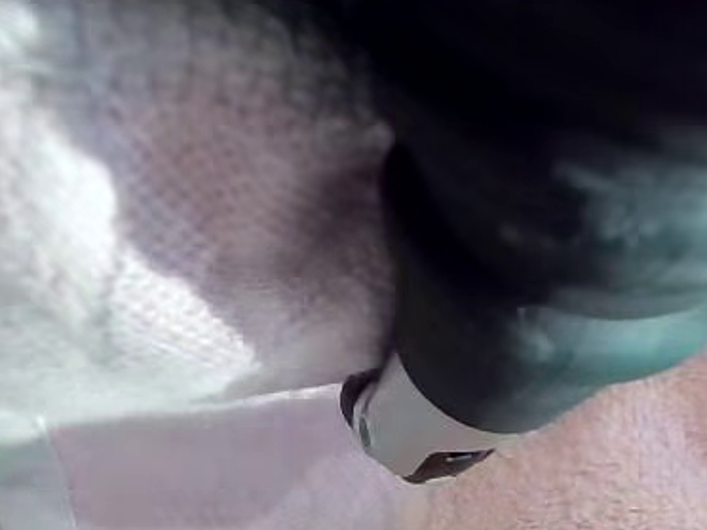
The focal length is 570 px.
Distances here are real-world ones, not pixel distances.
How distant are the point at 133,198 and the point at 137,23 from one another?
21 mm

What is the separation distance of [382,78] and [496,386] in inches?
1.58

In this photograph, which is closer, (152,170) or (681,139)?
(681,139)

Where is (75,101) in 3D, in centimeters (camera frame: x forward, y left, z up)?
(8.2, 3.5, 2.0)

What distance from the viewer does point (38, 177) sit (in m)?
0.083

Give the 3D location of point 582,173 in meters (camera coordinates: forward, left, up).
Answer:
(0.058, -0.023, 0.009)

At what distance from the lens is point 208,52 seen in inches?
3.16

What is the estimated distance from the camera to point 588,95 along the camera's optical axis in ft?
0.183

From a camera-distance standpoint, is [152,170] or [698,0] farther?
[152,170]

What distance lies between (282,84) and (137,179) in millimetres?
24

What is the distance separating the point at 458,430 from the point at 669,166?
41mm

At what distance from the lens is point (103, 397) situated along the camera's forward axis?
3.40 inches

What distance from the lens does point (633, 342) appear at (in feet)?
0.225

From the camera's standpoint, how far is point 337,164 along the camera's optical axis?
8.3 centimetres

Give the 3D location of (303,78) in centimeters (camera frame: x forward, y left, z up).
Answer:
(8.1, 0.6, 2.4)

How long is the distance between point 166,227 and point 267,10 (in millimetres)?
31

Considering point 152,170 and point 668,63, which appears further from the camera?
point 152,170

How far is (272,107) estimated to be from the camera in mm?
82

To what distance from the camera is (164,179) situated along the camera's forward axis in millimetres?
84

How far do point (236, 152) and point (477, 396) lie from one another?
0.153 feet

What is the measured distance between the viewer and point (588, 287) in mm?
63
